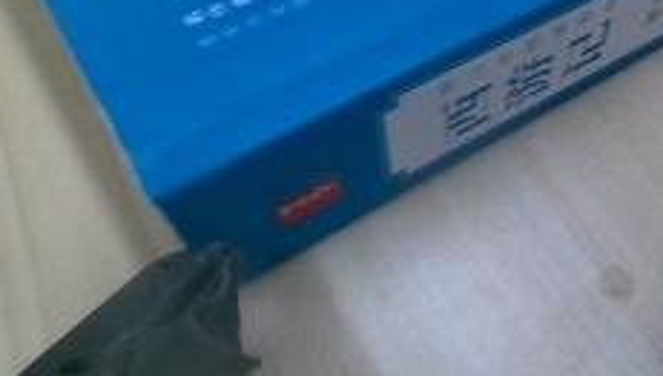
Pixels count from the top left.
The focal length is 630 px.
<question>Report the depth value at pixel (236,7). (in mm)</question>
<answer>103 mm</answer>
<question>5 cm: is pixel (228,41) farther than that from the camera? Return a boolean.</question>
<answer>True</answer>
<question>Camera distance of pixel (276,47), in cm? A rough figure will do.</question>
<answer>10 cm</answer>
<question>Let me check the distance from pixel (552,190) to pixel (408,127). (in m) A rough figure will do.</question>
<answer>0.03 m</answer>
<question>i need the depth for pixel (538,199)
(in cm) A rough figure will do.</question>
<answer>12 cm</answer>
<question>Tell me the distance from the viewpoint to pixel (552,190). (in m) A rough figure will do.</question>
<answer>0.12 m</answer>
